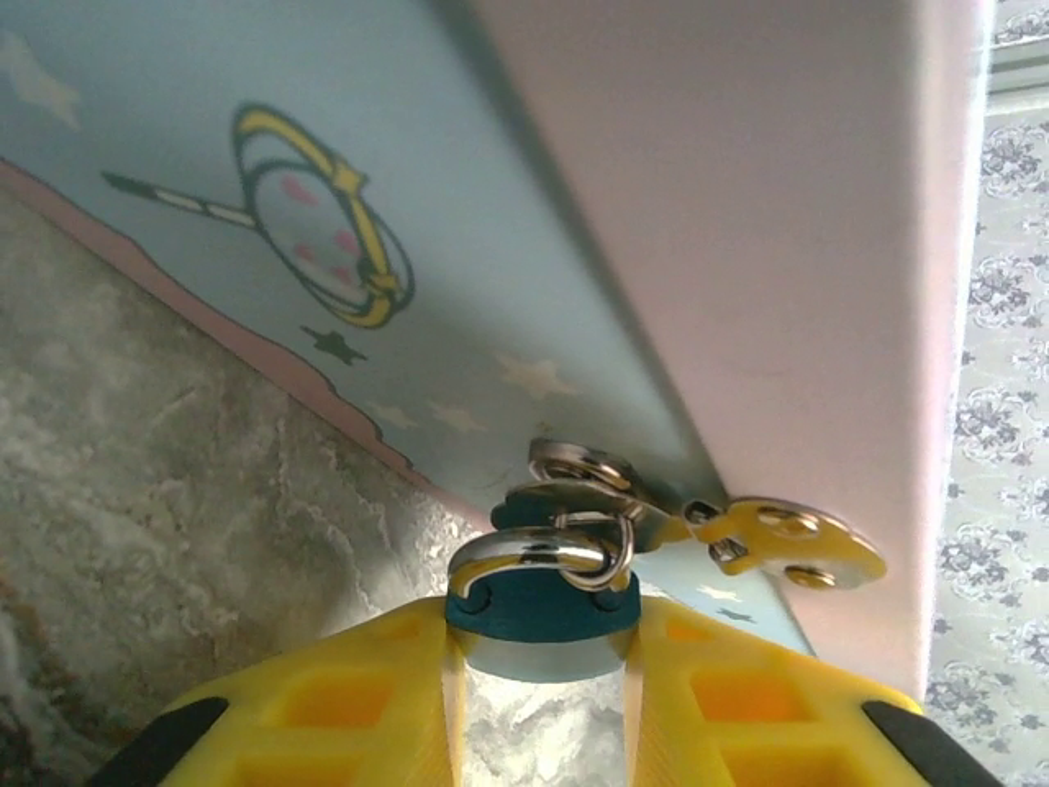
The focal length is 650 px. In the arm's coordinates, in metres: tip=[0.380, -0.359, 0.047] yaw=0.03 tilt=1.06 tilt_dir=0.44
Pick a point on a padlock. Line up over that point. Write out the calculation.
Padlock: at (541, 605)
Spot straight below the gripper: (541, 636)
Offset right in the picture ≈ -0.007 m
Offset up in the picture ≈ 0.008 m
Picture right, in the arm's axes = (cos(yaw), sin(yaw)) = (cos(0.03), sin(0.03)) = (1.000, 0.030)
Picture up, in the arm's axes = (-sin(yaw), cos(yaw)) = (-0.030, 1.000)
Move = offset right × picture right + offset up × picture up = -0.007 × (1.000, 0.030) + 0.008 × (-0.030, 1.000) = (-0.007, 0.008) m
Target = tip + move = (0.380, -0.359) + (-0.007, 0.008) = (0.373, -0.351) m
Distance to move = √((-0.007)² + 0.008²) = 0.011 m
Lined up before moving (within 0.02 m)? 0.011 < 0.02, so yes
